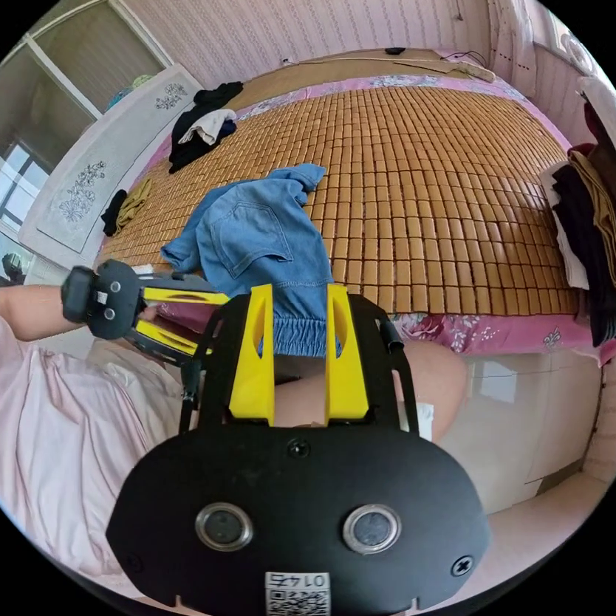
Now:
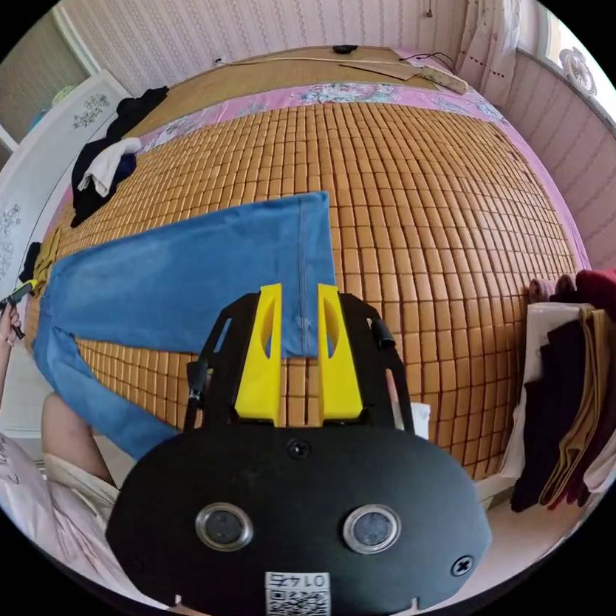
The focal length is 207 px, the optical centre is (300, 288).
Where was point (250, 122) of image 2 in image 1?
[331, 99]
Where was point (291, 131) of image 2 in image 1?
[367, 101]
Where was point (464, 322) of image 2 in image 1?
[500, 186]
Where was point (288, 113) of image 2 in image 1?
[360, 94]
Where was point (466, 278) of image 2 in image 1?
[496, 167]
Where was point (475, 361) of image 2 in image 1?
[515, 208]
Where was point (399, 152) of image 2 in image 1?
[443, 111]
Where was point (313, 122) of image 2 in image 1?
[382, 97]
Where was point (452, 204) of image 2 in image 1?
[481, 136]
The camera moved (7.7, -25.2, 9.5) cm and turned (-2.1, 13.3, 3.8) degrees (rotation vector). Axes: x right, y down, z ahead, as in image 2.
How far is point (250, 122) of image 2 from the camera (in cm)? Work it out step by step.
In image 1: (331, 99)
Lens distortion: too large to triangulate
Depth: about 41.5 cm
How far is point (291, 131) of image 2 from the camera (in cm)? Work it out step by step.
In image 1: (367, 101)
Lens distortion: too large to triangulate
Depth: about 37.0 cm
